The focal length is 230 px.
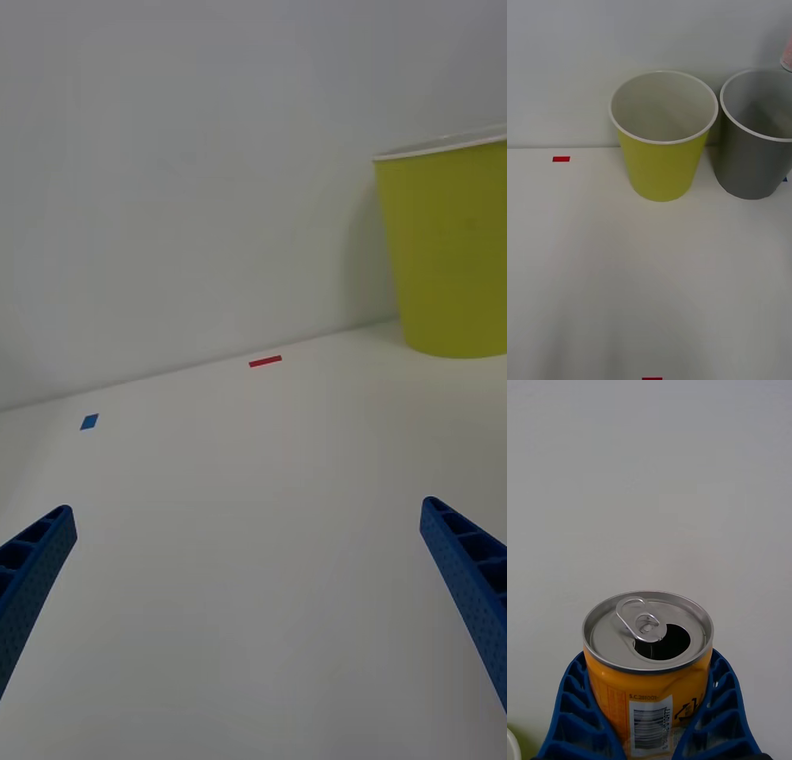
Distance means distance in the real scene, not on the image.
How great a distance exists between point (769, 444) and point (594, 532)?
0.611ft

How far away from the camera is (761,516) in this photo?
224 mm

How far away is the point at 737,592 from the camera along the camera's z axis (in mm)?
239

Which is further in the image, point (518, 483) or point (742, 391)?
point (518, 483)

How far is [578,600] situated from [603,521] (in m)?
0.091

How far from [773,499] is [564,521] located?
208 millimetres

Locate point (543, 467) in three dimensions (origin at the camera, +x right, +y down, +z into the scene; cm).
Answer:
(-10.4, -10.5, 23.3)

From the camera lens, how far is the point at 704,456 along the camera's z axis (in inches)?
8.59

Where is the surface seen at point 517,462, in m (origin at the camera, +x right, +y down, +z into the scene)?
(-0.132, -0.111, 0.235)

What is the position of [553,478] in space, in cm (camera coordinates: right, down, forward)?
(-9.4, -9.4, 23.4)

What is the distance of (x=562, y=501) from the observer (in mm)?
238

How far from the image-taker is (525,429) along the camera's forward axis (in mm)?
228

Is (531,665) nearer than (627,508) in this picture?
No

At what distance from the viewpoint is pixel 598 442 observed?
0.224m

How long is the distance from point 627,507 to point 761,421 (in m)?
0.145

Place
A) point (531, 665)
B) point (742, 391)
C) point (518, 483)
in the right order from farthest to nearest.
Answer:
point (531, 665) → point (518, 483) → point (742, 391)

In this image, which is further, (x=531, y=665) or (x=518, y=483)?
(x=531, y=665)

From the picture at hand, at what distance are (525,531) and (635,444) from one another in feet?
0.474

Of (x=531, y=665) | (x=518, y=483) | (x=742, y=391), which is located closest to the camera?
(x=742, y=391)

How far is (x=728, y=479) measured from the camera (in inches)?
8.64

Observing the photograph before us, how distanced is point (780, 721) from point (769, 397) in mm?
327

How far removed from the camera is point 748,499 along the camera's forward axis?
22.2cm

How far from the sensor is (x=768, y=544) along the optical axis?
0.228m
